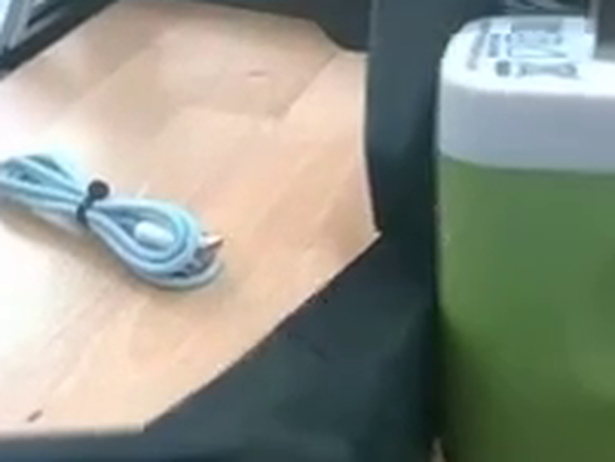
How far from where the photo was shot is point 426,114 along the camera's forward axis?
0.097 metres

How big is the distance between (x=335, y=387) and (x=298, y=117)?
0.408 metres

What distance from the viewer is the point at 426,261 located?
95mm

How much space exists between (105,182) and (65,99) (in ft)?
0.365

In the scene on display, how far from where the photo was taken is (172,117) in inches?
18.75

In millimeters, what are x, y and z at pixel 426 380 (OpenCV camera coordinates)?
(10, 13, 87)

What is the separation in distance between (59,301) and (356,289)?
0.300 metres

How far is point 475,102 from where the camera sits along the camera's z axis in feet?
0.251

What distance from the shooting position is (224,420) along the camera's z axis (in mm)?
67

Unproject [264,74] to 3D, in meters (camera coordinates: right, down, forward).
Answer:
(-0.020, -0.078, 0.509)

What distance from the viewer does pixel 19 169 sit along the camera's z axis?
0.418m

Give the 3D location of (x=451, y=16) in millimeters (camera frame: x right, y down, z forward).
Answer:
(15, -22, 103)

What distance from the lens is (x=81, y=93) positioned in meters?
0.498

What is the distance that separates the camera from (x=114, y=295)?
374mm

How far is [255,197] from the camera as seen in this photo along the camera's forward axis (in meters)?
0.421
